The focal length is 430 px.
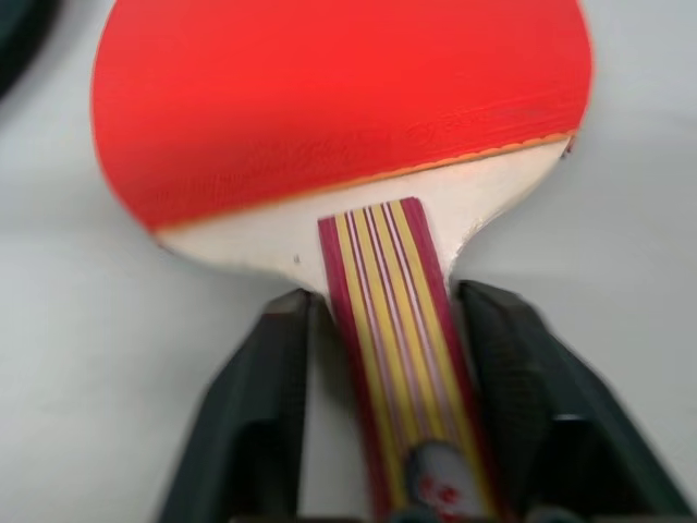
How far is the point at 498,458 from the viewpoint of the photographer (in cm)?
7.2

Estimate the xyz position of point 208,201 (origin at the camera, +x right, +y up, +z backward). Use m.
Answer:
(-0.033, 0.015, -0.106)

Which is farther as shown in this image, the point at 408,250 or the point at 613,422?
the point at 408,250

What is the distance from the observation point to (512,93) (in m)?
0.110

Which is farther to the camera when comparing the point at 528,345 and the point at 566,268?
the point at 566,268

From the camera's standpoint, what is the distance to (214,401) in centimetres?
6.7

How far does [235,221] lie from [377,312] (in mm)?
41

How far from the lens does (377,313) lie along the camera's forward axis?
0.287ft

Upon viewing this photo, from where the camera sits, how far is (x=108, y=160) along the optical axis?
112 mm

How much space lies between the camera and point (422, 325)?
0.278 ft

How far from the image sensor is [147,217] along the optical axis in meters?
0.107

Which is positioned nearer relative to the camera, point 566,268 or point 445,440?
point 445,440

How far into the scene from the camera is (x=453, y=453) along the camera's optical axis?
7.4 centimetres

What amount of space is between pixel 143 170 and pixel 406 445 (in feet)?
0.296

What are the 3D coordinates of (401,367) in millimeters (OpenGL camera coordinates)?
(11, -20, -82)

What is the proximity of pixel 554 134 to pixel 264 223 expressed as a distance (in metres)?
0.076

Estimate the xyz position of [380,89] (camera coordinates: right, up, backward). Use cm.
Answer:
(1.0, 4.6, -11.4)

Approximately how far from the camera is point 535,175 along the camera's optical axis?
10.4 centimetres

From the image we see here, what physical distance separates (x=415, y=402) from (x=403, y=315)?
1.7 cm

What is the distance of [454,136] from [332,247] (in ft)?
0.141

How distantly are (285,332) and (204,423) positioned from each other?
19 mm
